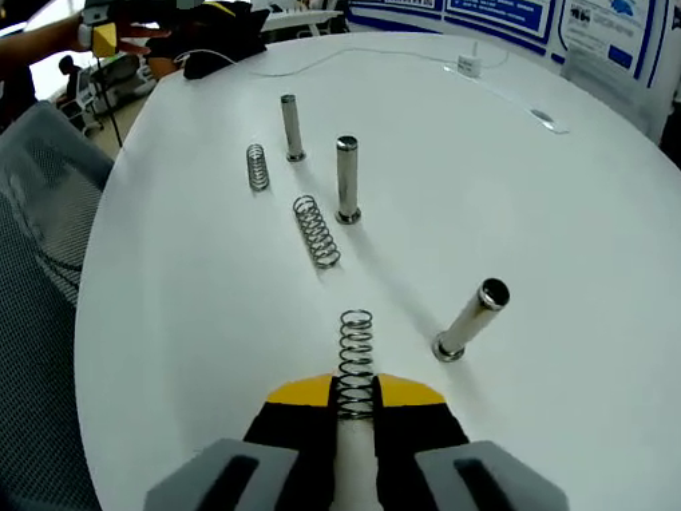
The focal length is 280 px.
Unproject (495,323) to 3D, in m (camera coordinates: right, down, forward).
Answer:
(0.084, 0.038, 0.135)

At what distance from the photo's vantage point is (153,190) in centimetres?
22.0

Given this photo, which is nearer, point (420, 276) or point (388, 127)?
point (420, 276)

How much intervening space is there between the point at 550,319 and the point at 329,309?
132 mm

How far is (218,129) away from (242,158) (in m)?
0.089

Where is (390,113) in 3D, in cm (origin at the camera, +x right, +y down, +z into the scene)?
(5.4, -16.0, 28.5)

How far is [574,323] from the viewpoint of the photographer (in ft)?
0.419

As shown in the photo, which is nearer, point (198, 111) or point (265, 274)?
point (265, 274)

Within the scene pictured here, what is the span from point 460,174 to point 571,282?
12.6cm

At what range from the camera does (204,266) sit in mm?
166

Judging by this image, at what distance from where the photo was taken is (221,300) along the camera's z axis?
0.151 m

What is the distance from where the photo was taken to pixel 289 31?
5.985 feet

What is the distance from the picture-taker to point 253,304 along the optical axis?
150 millimetres

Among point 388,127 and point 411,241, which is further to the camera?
point 388,127

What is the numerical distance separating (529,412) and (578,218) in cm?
17.9

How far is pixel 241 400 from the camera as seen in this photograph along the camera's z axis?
117 millimetres

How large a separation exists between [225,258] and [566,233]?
25.3 centimetres

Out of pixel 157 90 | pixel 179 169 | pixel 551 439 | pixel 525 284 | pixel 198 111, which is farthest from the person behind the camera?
pixel 157 90

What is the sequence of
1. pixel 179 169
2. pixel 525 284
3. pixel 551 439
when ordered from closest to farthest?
pixel 551 439
pixel 525 284
pixel 179 169

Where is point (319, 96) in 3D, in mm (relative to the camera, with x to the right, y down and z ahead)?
(-30, -203, 322)

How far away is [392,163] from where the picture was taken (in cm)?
22.2

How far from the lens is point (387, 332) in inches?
5.41

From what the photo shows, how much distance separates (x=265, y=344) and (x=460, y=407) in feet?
0.331
